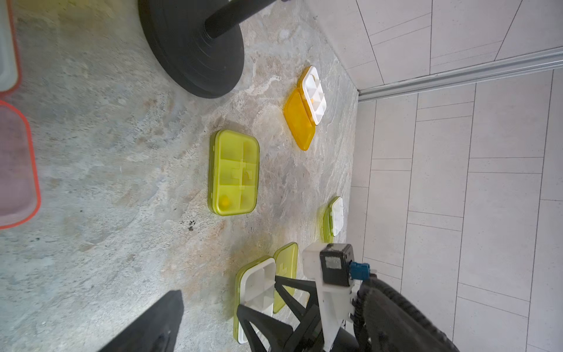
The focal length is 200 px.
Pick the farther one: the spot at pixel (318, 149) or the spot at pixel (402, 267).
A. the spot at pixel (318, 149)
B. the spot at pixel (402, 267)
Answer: B. the spot at pixel (402, 267)
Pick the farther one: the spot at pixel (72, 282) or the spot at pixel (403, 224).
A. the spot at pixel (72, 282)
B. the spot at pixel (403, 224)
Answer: B. the spot at pixel (403, 224)
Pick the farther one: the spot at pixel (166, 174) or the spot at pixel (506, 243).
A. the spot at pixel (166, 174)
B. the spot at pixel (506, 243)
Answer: B. the spot at pixel (506, 243)
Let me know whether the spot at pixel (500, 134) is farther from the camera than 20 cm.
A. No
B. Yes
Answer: B. Yes
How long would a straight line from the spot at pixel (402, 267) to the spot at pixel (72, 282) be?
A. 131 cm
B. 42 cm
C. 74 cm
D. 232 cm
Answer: C. 74 cm
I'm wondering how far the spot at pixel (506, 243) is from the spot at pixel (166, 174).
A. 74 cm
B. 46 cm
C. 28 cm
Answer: A. 74 cm
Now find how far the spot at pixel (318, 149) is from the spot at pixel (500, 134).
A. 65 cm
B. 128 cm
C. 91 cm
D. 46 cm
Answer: D. 46 cm
